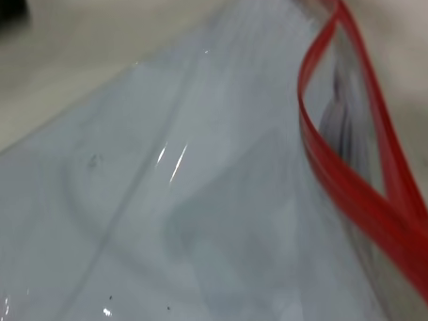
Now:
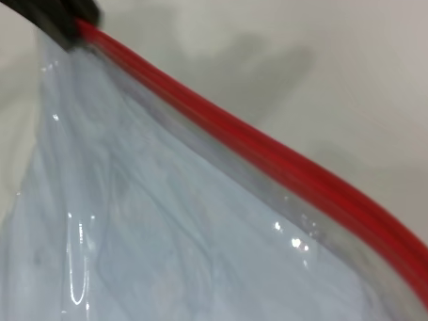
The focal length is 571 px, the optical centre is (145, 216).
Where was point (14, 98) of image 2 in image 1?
[173, 22]
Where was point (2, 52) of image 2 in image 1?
out of view
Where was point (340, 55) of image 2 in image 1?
out of view
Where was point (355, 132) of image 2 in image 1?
out of view
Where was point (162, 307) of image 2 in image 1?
out of view
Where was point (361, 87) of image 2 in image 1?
out of view
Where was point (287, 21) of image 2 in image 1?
out of view
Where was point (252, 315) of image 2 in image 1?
out of view
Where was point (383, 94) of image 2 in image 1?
out of view
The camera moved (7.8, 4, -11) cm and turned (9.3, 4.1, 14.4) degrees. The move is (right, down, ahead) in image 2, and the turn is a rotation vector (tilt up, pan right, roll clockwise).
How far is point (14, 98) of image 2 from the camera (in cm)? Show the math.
Same point in image 1: (173, 22)
Lens distortion: small
With the camera's turn undone = (173, 22) rotated by (-9.3, -4.1, -14.4) degrees = (96, 124)
Parallax in x = 96 - 14 = 82 px
Pixels from centre = 96 - 145 = -49 px
Depth = (focal length · move right - pixels from centre · move ahead) / parallax = (571 · 7.8 - (-49) · (-11)) / 82 = (4453.8 - 539) / 82 = 3914.8 / 82 = 47.7 cm
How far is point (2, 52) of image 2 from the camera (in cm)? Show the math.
Same point in image 1: out of view, so can't triangulate
Depth by eye ≈ 52.7 cm
